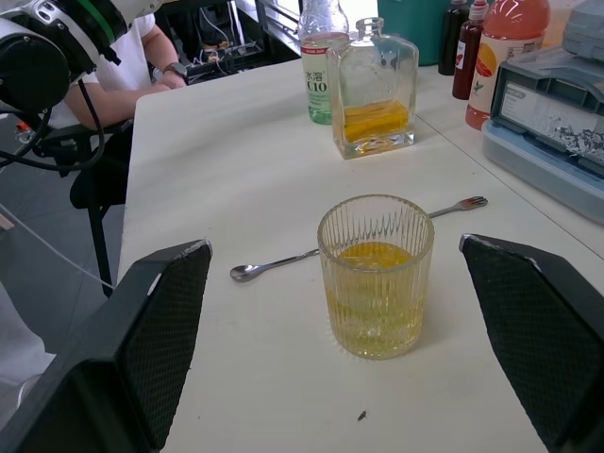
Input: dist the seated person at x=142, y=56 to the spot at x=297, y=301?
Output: The direct distance between the seated person at x=142, y=56 and the spot at x=297, y=301 works out to 115.1 cm.
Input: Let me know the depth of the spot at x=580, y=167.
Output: The depth of the spot at x=580, y=167 is 32.0 cm.
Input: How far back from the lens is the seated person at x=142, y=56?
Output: The depth of the seated person at x=142, y=56 is 115.0 cm.
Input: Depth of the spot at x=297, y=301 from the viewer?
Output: Measured from the camera, the spot at x=297, y=301 is 29.7 cm away.
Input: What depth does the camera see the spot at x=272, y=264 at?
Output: The spot at x=272, y=264 is at a depth of 32.8 cm.
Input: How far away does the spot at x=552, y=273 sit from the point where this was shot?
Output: Seen from the camera, the spot at x=552, y=273 lies at a depth of 7.0 cm.
